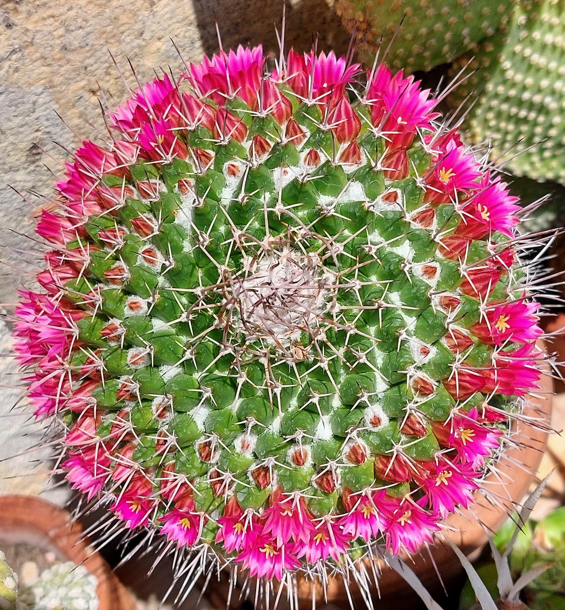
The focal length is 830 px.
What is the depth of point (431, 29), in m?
0.237
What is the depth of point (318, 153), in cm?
19.7
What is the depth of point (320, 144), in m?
0.198
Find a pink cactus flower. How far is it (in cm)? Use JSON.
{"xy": [399, 106], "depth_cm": 21.0}
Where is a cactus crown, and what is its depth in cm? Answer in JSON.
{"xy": [280, 314], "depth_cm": 18.9}
